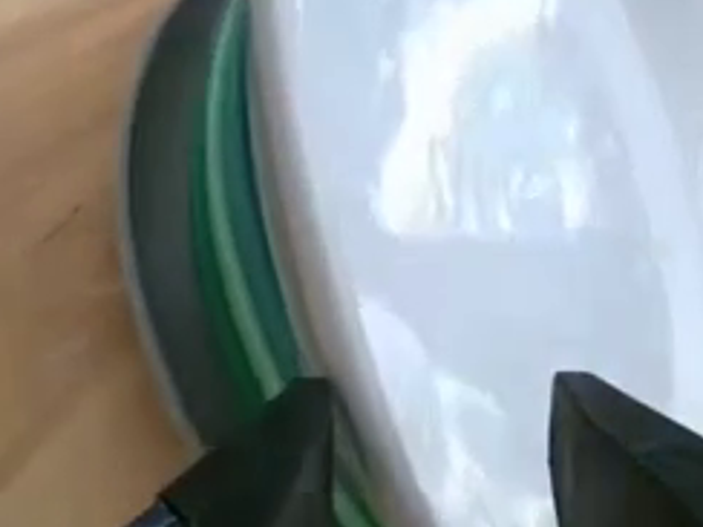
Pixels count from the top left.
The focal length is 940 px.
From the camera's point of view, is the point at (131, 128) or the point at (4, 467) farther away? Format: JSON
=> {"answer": "point at (131, 128)"}
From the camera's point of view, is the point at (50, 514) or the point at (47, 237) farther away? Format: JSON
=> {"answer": "point at (47, 237)"}
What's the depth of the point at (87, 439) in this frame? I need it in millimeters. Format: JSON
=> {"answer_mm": 196}
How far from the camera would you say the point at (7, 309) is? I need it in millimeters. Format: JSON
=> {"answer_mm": 201}
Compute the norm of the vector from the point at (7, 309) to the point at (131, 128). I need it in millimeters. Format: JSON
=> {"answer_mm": 58}
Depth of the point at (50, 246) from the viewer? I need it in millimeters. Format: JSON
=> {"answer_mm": 214}
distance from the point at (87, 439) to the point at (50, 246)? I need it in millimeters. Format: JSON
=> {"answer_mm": 47}
